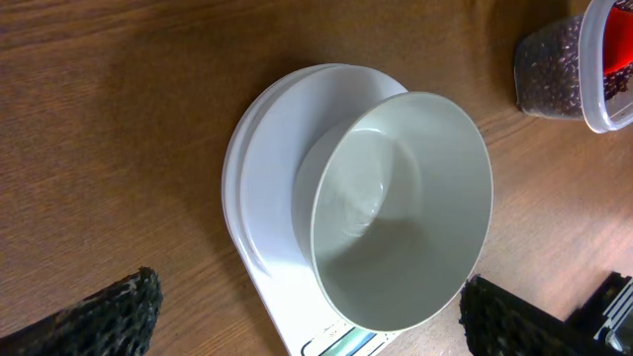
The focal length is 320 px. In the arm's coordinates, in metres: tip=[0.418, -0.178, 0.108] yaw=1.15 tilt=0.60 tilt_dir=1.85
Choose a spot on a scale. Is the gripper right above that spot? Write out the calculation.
Scale: at (263, 178)
Going straight down, the gripper lands at: (240, 229)
Offset right in the picture ≈ 0.011 m
Offset up in the picture ≈ 0.027 m
Picture right, in the arm's axes = (cos(yaw), sin(yaw)) = (cos(1.15), sin(1.15)) = (0.408, 0.913)
Picture up, in the arm's axes = (-sin(yaw), cos(yaw)) = (-0.913, 0.408)
Move = offset right · picture right + offset up · picture up = 0.011 · (0.408, 0.913) + 0.027 · (-0.913, 0.408) = (-0.020, 0.021) m
Target = tip + move = (0.418, -0.178) + (-0.020, 0.021) = (0.398, -0.157) m
Length of the move = √((-0.020)² + 0.021²) = 0.029 m
Lined up (within 0.02 m)? 0.029 ≥ 0.02, so no
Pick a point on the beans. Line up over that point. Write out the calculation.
Beans: at (549, 68)
Going straight down, the gripper lands at: (240, 229)
Offset right in the picture ≈ 0.278 m
Offset up in the picture ≈ 0.119 m
Picture right, in the arm's axes = (cos(yaw), sin(yaw)) = (cos(1.15), sin(1.15)) = (0.408, 0.913)
Picture up, in the arm's axes = (-sin(yaw), cos(yaw)) = (-0.913, 0.408)
Move = offset right · picture right + offset up · picture up = 0.278 · (0.408, 0.913) + 0.119 · (-0.913, 0.408) = (0.005, 0.302) m
Target = tip + move = (0.418, -0.178) + (0.005, 0.302) = (0.423, 0.124) m
Length of the move = √(0.005² + 0.302²) = 0.302 m
Lined up before moving (within 0.02 m)? 0.302 ≥ 0.02, so no
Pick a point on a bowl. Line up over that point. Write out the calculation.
Bowl: at (397, 227)
Going straight down, the gripper lands at: (240, 229)
Offset right in the picture ≈ 0.101 m
Offset up in the picture ≈ -0.007 m
Picture right, in the arm's axes = (cos(yaw), sin(yaw)) = (cos(1.15), sin(1.15)) = (0.408, 0.913)
Picture up, in the arm's axes = (-sin(yaw), cos(yaw)) = (-0.913, 0.408)
Move = offset right · picture right + offset up · picture up = 0.101 · (0.408, 0.913) + (-0.007) · (-0.913, 0.408) = (0.048, 0.089) m
Target = tip + move = (0.418, -0.178) + (0.048, 0.089) = (0.466, -0.089) m
Length of the move = √(0.048² + 0.089²) = 0.101 m
Lined up before moving (within 0.02 m)? 0.101 ≥ 0.02, so no
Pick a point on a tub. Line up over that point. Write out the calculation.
Tub: at (593, 99)
Going straight down, the gripper lands at: (240, 229)
Offset right in the picture ≈ 0.281 m
Offset up in the picture ≈ 0.087 m
Picture right, in the arm's axes = (cos(yaw), sin(yaw)) = (cos(1.15), sin(1.15)) = (0.408, 0.913)
Picture up, in the arm's axes = (-sin(yaw), cos(yaw)) = (-0.913, 0.408)
Move = offset right · picture right + offset up · picture up = 0.281 · (0.408, 0.913) + 0.087 · (-0.913, 0.408) = (0.035, 0.292) m
Target = tip + move = (0.418, -0.178) + (0.035, 0.292) = (0.453, 0.114) m
Length of the move = √(0.035² + 0.292²) = 0.294 m
Lined up before moving (within 0.02 m)? 0.294 ≥ 0.02, so no
